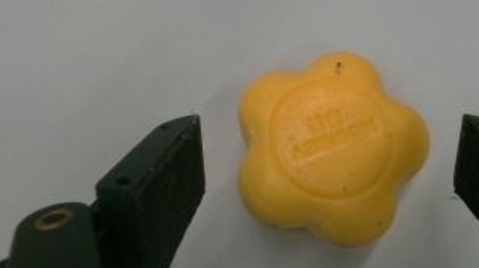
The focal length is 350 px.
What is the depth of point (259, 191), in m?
0.102
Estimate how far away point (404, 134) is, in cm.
10.7
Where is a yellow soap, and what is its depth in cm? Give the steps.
Pixel: (335, 148)
Edge pixels: (240, 119), (418, 169)
Size in pixels = sqrt((418 - 240)^2 + (169 - 119)^2) = 185 px
True size: about 5.8 cm
Depth = focal length * true size / size in pixels = 350 * 5.8 / 185 = 11.0 cm
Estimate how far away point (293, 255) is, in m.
0.126
